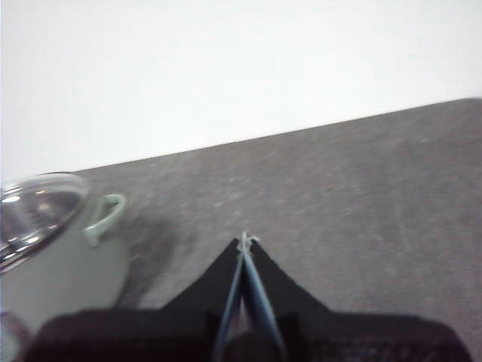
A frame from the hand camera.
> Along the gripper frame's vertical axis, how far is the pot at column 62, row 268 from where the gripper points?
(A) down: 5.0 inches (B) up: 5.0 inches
(A)
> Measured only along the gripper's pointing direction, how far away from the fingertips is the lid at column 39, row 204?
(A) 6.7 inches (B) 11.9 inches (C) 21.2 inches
(B)
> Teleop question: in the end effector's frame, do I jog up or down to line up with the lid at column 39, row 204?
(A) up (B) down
(B)
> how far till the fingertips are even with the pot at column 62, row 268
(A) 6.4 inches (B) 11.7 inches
(A)
